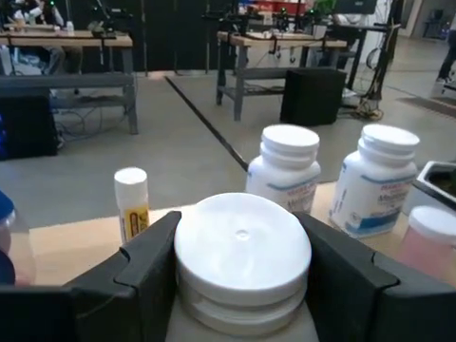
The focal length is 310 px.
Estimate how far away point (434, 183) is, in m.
0.378
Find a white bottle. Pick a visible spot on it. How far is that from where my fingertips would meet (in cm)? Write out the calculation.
Where the fingertips would meet: at (242, 227), depth: about 11.0 cm
White bottle: at (379, 171), depth: about 22.7 cm
Forward = object depth - fingertip depth = 22.7 - 11.0 = 11.7 cm
Right of the fingertips: about 11.3 cm
Down from the fingertips: about -2.1 cm
Total distance = sqrt(forward^2 + right^2 + down^2) = sqrt(11.7^2 + 11.3^2 + (-2.1)^2) = 16.4 cm
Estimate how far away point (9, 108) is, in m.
2.227
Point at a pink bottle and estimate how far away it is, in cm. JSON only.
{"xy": [436, 229], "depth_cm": 17.2}
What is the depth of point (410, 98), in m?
4.548
